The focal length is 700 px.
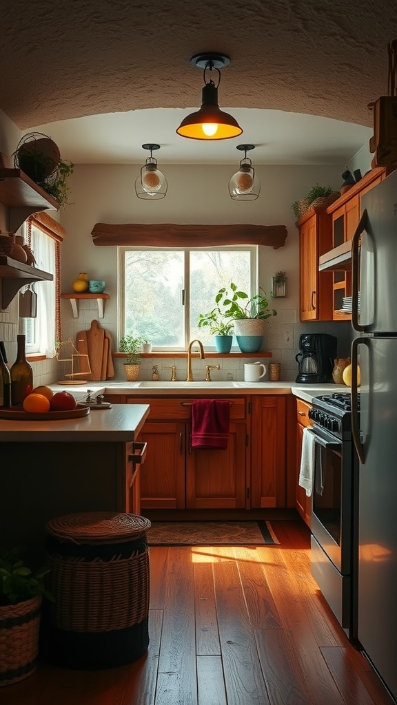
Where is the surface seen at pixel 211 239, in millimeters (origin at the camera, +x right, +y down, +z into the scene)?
(107, -894, 5512)

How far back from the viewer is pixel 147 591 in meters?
2.68

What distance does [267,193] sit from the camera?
5.55 meters

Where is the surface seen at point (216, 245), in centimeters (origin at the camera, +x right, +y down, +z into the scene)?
(15, -85, 552)

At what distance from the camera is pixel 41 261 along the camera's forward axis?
495 centimetres

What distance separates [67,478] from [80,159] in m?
3.32

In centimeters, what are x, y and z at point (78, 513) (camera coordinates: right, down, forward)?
(-47, 63, 272)

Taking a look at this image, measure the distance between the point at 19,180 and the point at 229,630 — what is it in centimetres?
209

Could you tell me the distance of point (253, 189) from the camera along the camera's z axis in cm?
483

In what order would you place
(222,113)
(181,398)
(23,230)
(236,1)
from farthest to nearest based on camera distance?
(181,398)
(23,230)
(222,113)
(236,1)

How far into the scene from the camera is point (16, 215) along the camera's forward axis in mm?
3461

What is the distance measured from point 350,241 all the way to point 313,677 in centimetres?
173

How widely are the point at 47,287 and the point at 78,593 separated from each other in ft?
9.94

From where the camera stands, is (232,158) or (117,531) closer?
(117,531)

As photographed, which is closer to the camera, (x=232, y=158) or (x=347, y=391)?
(x=347, y=391)

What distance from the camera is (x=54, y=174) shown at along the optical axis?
12.1ft

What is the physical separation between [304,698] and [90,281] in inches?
145

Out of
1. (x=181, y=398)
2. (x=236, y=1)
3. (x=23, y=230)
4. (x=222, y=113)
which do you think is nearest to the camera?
(x=236, y=1)

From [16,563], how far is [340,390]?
230 cm

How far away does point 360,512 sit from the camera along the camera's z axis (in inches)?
107

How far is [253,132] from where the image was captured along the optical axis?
4.67 meters

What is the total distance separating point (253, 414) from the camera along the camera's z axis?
15.9ft

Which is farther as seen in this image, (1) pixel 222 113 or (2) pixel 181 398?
(2) pixel 181 398
